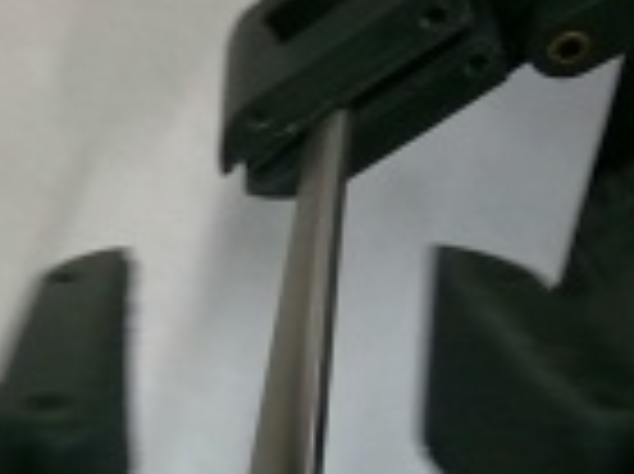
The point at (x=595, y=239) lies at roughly twenty-six centimetres from the camera.
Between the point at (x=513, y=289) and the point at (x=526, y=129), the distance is eleven centimetres.
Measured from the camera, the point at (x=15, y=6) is seventeen centimetres away.
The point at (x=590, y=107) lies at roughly twenty-one centimetres from the camera.
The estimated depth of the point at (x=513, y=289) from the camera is ten centimetres.
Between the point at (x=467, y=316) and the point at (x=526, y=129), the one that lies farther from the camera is the point at (x=526, y=129).
